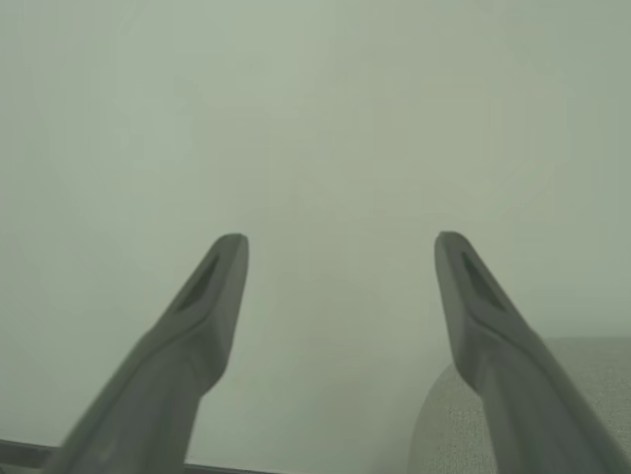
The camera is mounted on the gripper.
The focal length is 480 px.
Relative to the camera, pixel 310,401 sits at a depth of 0.59 m.
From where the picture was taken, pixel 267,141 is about 0.47 m away.
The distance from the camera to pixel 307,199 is 0.48 m.
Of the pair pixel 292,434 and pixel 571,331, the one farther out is pixel 292,434.
